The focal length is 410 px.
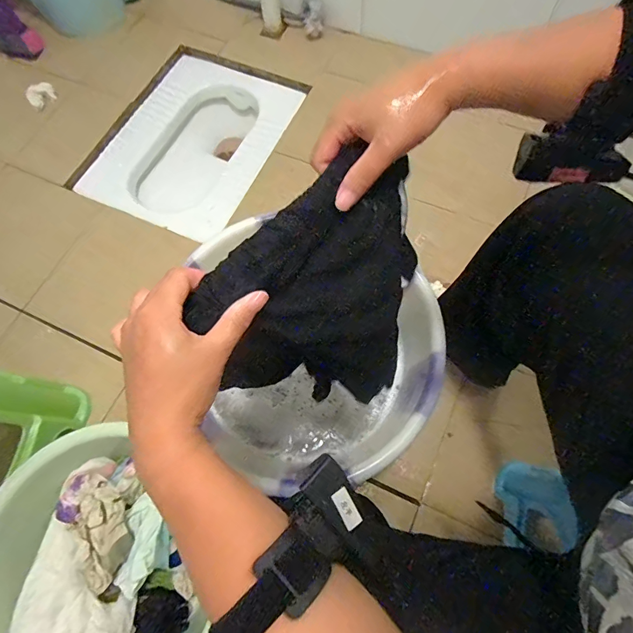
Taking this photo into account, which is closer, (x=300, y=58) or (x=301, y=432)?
(x=301, y=432)

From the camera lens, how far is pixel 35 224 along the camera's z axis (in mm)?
947

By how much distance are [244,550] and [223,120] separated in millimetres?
1134

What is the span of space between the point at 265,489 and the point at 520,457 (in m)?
0.449

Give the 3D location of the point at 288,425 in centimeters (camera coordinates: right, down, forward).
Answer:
(-5.0, 19.2, 72.1)

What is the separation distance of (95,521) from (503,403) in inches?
26.30

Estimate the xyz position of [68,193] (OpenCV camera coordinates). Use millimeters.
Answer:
(-572, -284, 947)

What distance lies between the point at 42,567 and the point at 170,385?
0.597m

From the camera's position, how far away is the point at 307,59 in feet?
3.715

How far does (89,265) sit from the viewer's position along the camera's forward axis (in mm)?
913

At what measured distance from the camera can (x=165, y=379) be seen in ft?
0.795

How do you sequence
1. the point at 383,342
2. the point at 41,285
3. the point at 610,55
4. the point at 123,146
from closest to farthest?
the point at 610,55 < the point at 383,342 < the point at 41,285 < the point at 123,146

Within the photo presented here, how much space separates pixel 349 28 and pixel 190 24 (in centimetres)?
43.7

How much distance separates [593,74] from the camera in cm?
23.9

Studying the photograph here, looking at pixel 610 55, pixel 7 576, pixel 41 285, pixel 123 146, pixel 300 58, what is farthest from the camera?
pixel 300 58

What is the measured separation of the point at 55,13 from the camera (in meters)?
1.075

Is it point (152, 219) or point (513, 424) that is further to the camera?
point (152, 219)

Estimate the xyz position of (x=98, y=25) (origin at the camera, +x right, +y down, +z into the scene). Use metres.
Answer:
(-0.597, -0.797, 1.122)

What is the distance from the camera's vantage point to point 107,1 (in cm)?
110.0

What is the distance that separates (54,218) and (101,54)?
52.9 cm

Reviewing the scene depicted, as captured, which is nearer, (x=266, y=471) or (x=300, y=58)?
(x=266, y=471)

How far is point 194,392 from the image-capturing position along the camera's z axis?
9.68 inches

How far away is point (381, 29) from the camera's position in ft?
3.468
